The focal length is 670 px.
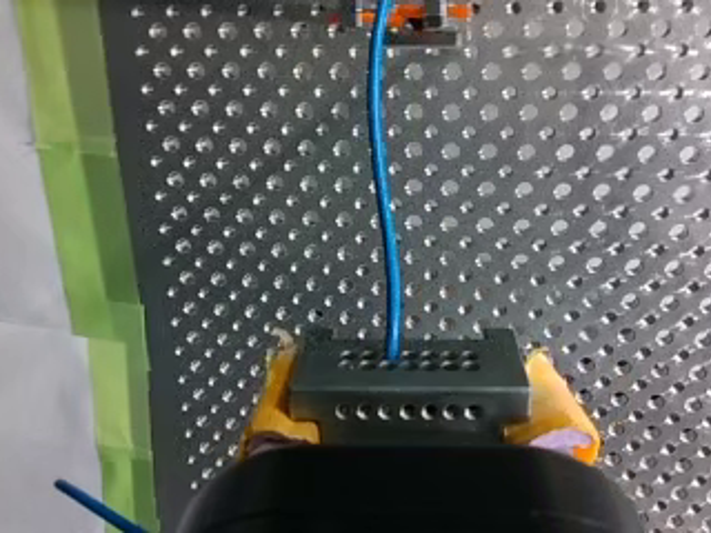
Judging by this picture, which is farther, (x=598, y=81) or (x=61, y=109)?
(x=61, y=109)

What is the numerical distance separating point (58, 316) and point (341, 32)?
258 mm

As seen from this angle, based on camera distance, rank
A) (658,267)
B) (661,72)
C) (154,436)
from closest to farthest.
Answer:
(661,72)
(658,267)
(154,436)

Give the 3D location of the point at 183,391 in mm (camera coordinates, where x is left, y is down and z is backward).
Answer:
(112, 82, -444)

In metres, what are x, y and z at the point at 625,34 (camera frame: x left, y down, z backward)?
(-0.131, -0.113, -0.322)

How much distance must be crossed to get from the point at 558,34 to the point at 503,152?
63mm

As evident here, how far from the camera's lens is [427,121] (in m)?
0.36

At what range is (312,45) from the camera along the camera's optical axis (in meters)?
0.36

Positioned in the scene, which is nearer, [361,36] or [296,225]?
[361,36]

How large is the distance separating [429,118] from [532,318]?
0.414ft

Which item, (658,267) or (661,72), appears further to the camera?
(658,267)

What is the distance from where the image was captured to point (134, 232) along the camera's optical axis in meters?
0.42

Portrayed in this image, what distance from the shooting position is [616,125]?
0.34 meters

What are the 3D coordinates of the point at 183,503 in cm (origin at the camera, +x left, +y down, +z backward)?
(11.9, 16.5, -47.2)

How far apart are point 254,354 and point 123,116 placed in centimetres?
15.9

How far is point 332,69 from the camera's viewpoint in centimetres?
35.9

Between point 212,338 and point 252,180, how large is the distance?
4.18 inches

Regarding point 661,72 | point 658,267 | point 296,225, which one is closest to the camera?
point 661,72

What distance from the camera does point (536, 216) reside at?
358 mm

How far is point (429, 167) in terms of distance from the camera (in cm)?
36.2

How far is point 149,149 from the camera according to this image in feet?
1.30

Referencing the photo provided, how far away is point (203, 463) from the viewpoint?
458 mm

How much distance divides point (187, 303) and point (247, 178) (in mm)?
90
